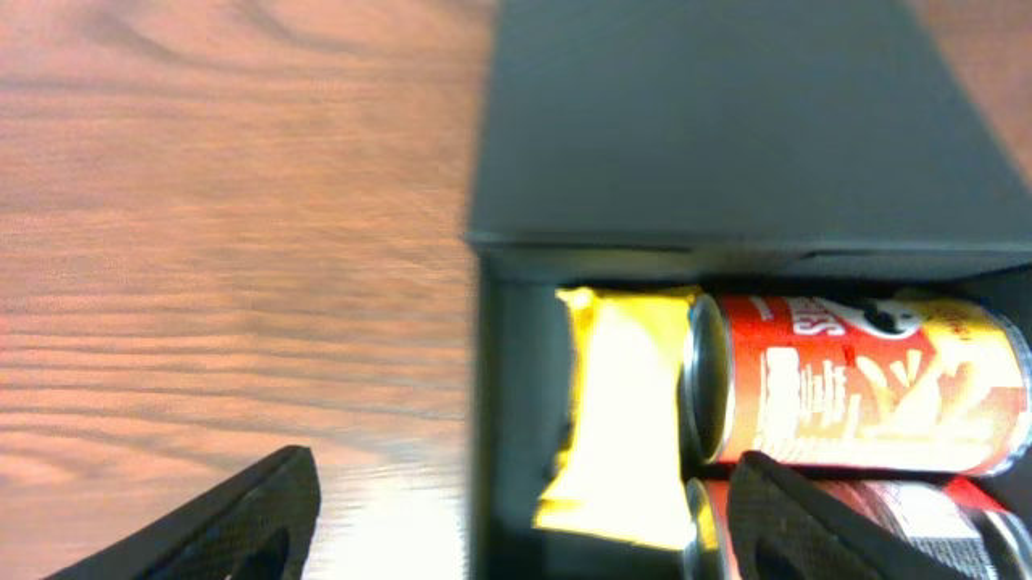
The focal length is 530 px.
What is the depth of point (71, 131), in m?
0.288
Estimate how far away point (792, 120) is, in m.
0.208
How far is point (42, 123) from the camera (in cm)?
29.0
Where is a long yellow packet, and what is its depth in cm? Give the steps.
Pixel: (610, 498)
Endpoints: (612, 539), (619, 292)
Span in the image = √((619 - 612)² + (539 - 292)²) = 247 px
Real span ≈ 10.6 cm
Distance from the camera = focal length × real span / span in the image = 530 × 10.6 / 247 = 22.7 cm
